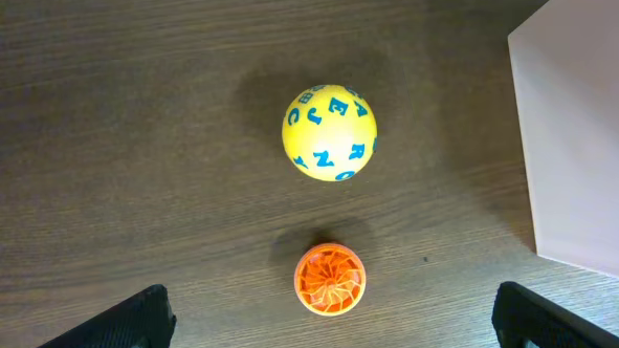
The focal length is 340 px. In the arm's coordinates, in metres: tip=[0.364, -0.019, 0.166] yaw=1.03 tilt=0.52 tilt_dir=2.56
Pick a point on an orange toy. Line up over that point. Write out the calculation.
Orange toy: pixel (329, 279)
Going straight down, the gripper lands at: (330, 242)
Gap right in the image: about 0.000 m
Gap up in the image: about -0.025 m
Image right, in the arm's axes = (cos(yaw), sin(yaw)) = (cos(1.03), sin(1.03)) = (0.515, 0.857)
Image up, in the arm's axes = (-sin(yaw), cos(yaw)) = (-0.857, 0.515)
Move = gap right * image right + gap up * image up = 0.000 * (0.515, 0.857) + (-0.025) * (-0.857, 0.515) = (0.021, -0.013) m
Goal = tip + move = (0.364, -0.019) + (0.021, -0.013) = (0.385, -0.032) m
Distance to move = sqrt(0.021^2 + (-0.013)^2) = 0.025 m
Lined up before the move (within 0.02 m)? 0.025 >= 0.02, so no
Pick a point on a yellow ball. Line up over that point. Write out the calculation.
Yellow ball: pixel (329, 128)
Going straight down, the gripper lands at: (330, 242)
Gap right in the image: about -0.002 m
Gap up in the image: about 0.075 m
Image right, in the arm's axes = (cos(yaw), sin(yaw)) = (cos(1.03), sin(1.03)) = (0.515, 0.857)
Image up, in the arm's axes = (-sin(yaw), cos(yaw)) = (-0.857, 0.515)
Move = gap right * image right + gap up * image up = -0.002 * (0.515, 0.857) + 0.075 * (-0.857, 0.515) = (-0.065, 0.037) m
Goal = tip + move = (0.364, -0.019) + (-0.065, 0.037) = (0.299, 0.018) m
Distance to move = sqrt((-0.065)^2 + 0.037^2) = 0.075 m
Lined up before the move (within 0.02 m)? 0.075 >= 0.02, so no
